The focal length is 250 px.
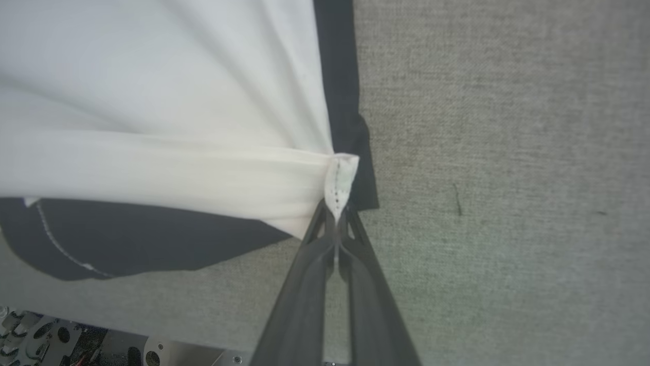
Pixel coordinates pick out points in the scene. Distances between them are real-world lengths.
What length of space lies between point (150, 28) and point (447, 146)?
0.408 ft

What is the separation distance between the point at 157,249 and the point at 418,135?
0.12 metres

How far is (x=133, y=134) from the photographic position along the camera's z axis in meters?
0.10

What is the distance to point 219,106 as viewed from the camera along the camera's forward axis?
0.329 ft

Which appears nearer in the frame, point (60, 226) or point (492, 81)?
point (492, 81)

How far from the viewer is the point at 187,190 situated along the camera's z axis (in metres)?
0.11

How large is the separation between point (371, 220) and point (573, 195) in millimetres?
78

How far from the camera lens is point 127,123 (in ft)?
0.34

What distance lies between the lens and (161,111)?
0.333ft

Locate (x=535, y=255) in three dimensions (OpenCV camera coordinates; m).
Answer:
(0.083, 0.029, 0.098)

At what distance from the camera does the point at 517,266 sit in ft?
0.33

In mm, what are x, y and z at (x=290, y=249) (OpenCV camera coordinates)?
(-16, 30, 114)

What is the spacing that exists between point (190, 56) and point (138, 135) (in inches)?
1.55

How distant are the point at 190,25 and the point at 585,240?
6.92 inches

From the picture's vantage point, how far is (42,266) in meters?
0.12

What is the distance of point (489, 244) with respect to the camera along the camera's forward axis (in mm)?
100

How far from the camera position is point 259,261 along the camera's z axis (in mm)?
115

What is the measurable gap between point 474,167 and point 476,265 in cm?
4.1

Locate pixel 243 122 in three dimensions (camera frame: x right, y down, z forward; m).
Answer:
(-0.033, -0.024, 0.101)

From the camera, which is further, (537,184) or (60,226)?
(60,226)
